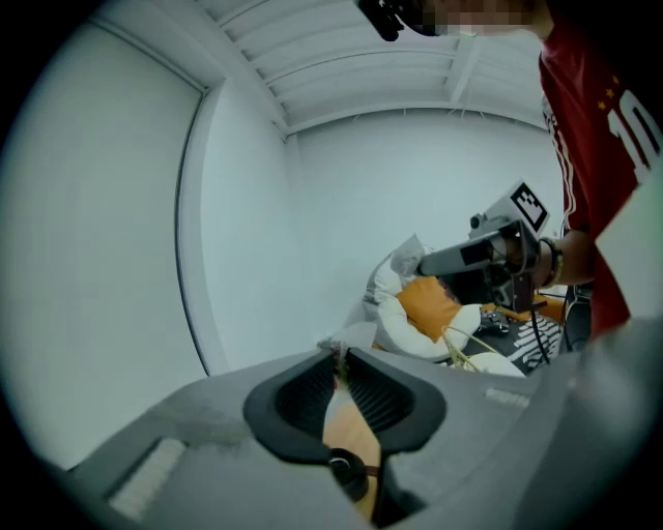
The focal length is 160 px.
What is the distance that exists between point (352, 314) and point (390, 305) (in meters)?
0.660

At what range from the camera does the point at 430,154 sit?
4.242ft

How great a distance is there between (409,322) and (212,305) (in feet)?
3.577

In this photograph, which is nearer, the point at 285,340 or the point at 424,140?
the point at 285,340

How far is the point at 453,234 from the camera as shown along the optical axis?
1.326 metres

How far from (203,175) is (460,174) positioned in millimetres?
2163

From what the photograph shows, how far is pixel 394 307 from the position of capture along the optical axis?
934 mm

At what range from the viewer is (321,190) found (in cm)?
152.0

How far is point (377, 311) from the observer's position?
3.159 ft

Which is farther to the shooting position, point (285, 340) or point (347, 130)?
point (347, 130)

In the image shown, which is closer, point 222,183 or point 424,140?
point 222,183

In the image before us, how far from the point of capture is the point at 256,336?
775 millimetres

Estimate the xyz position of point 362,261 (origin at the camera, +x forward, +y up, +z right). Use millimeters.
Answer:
(1504, 50, 271)

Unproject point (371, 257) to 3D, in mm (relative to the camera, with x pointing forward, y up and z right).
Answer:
(1487, 90, 360)

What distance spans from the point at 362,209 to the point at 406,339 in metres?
1.192

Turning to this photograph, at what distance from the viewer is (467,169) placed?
4.018ft

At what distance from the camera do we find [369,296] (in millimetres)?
1060
